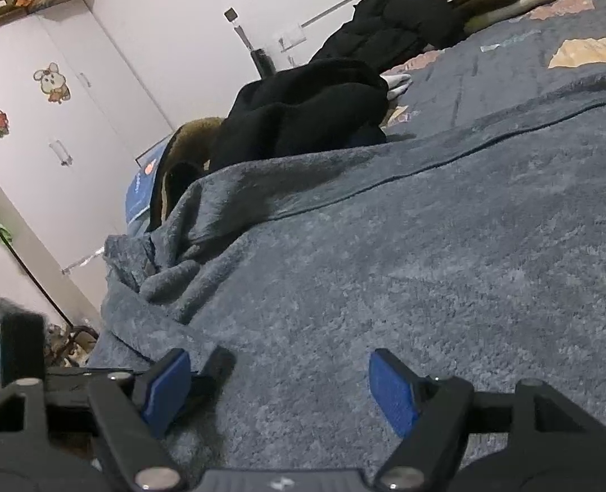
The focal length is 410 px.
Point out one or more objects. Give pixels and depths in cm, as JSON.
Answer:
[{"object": "patterned bedspread", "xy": [538, 67], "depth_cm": 63.6}, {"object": "white wardrobe", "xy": [21, 106], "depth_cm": 169.7}]

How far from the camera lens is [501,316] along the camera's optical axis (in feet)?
0.84

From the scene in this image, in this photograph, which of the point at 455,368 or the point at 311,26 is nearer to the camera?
the point at 455,368

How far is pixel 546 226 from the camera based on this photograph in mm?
302

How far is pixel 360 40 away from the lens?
135.4 cm

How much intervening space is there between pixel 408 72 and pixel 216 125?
72.0cm

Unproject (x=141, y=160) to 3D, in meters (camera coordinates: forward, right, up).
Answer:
(2.277, -0.939, 0.503)

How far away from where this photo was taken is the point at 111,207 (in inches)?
81.65

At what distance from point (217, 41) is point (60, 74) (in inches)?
35.76

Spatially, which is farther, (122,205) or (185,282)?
(122,205)

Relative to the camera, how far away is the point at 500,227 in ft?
1.11

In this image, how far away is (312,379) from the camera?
310mm

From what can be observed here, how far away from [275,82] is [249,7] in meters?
1.42

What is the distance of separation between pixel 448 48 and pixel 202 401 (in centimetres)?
118.8

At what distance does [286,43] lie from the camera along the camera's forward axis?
6.205 ft

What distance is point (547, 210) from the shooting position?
1.043 ft

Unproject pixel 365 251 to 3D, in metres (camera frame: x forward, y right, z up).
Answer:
(0.426, 0.064, -0.006)

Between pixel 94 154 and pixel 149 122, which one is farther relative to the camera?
pixel 149 122
